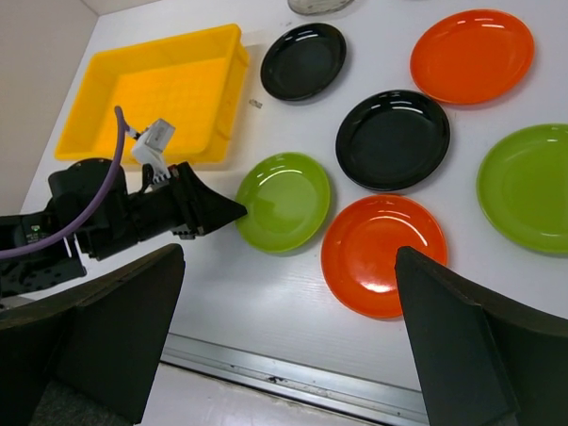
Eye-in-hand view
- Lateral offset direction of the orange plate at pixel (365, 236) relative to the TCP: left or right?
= right
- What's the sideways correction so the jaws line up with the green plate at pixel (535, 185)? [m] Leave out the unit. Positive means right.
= +0.269
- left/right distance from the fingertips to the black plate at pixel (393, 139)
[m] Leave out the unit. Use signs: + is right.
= +0.127
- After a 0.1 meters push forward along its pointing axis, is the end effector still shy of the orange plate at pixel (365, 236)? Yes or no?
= Yes
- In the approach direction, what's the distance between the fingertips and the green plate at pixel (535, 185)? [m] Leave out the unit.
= 0.206
